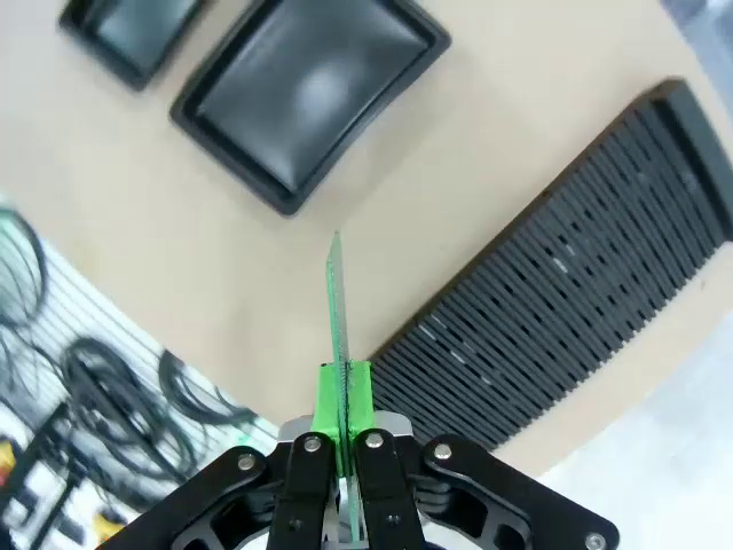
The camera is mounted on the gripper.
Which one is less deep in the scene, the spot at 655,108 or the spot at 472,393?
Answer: spot at 655,108
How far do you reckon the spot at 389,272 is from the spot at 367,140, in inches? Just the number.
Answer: 4.6
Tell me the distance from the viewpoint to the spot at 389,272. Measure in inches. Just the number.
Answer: 14.5
